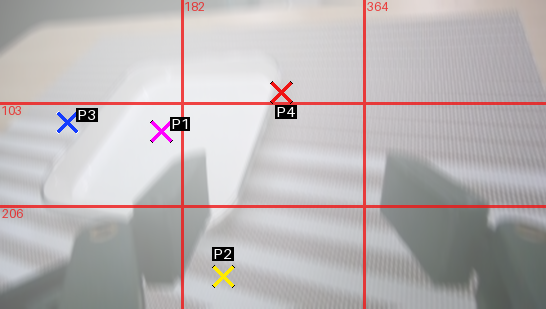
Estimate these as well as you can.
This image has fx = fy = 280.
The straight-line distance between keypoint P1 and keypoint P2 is 13 cm.
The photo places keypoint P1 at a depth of 23 cm.
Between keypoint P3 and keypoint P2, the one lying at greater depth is keypoint P3.
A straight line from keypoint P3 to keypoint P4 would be 21 cm long.
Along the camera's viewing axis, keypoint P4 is 22 cm out.
